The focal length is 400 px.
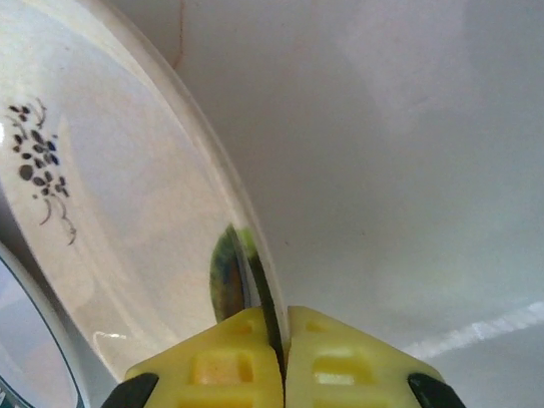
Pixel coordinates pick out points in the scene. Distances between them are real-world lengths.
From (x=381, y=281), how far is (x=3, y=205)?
0.191 meters

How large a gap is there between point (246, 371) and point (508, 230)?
6.1 cm

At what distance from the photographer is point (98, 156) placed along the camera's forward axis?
0.134 meters

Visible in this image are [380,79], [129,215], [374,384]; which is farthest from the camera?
[129,215]

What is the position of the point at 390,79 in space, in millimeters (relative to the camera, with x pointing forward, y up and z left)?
(84, 27, -26)

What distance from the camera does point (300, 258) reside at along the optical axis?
0.376 ft

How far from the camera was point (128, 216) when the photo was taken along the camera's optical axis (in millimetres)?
138

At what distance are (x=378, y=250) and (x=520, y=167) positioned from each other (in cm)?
3.8

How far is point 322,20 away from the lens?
3.40 inches

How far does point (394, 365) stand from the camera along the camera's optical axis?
0.218 ft

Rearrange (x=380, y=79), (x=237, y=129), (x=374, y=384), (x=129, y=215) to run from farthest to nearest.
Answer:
(x=129, y=215) → (x=237, y=129) → (x=380, y=79) → (x=374, y=384)

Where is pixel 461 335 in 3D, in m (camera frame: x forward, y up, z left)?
(0.098, -0.033, -0.047)

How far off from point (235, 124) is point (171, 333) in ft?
0.276

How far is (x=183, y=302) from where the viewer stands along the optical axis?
5.41 inches

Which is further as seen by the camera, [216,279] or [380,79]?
[216,279]

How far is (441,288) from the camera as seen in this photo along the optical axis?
0.096 meters

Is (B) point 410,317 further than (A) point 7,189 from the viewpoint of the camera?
No

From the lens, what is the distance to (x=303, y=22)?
3.50 inches

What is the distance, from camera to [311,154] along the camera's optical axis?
101 mm

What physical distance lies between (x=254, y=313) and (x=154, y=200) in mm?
57

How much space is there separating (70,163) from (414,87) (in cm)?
12.2

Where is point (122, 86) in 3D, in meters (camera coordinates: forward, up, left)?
(0.112, 0.034, 0.043)

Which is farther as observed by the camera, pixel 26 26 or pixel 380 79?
pixel 26 26
